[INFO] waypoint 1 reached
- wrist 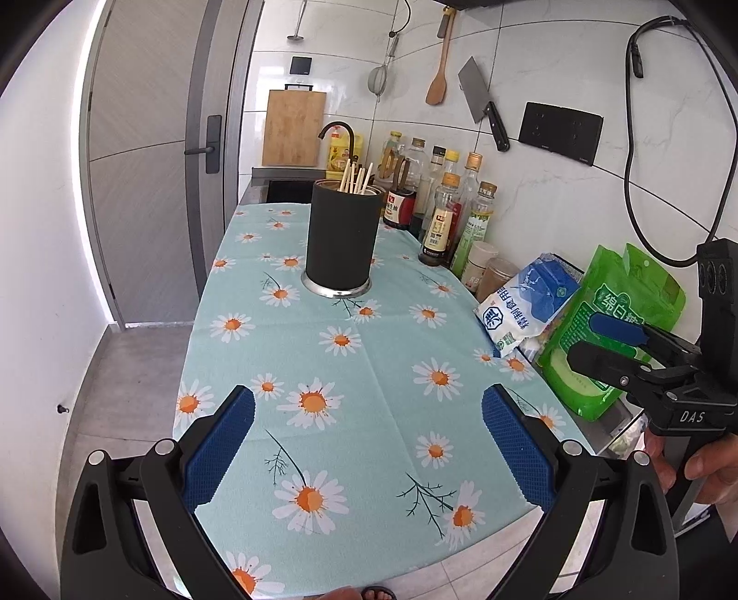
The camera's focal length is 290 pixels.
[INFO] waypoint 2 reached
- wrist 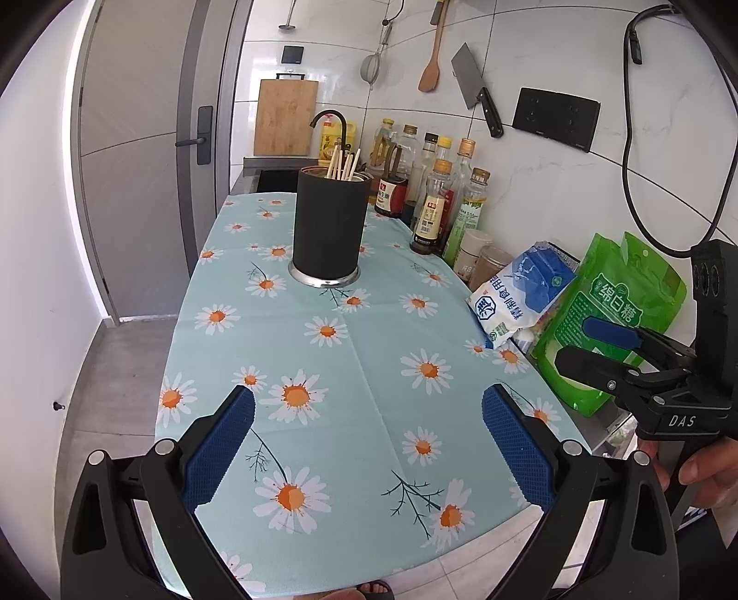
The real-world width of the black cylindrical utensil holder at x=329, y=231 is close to 102mm.
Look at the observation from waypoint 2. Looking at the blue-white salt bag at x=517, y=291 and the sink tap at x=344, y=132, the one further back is the sink tap.
